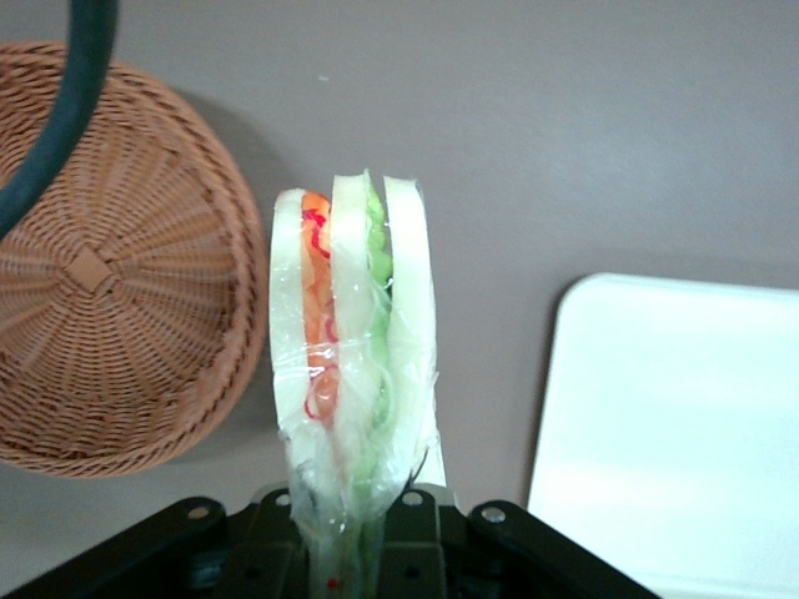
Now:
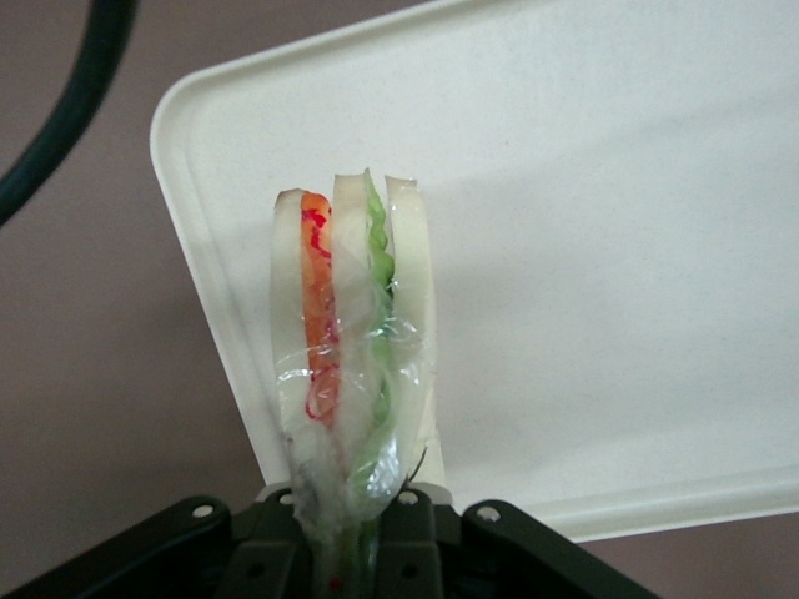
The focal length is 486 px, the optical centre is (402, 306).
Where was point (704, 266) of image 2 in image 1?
out of view
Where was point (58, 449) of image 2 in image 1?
hidden
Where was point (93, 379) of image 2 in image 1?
hidden
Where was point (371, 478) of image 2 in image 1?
moved
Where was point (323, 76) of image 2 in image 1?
[673, 295]
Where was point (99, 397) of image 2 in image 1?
hidden
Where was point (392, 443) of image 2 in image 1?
moved
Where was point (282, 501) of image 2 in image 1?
on the gripper
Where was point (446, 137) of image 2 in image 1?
[724, 350]
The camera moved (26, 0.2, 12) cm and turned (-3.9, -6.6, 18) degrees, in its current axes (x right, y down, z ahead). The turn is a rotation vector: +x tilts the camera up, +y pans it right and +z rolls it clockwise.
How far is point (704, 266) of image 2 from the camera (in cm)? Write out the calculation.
Same point in image 1: out of view, so can't triangulate
Estimated depth ≈ 22.2 cm
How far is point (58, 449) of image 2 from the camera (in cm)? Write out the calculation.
Same point in image 1: hidden, so can't triangulate
Estimated depth ≈ 28.0 cm
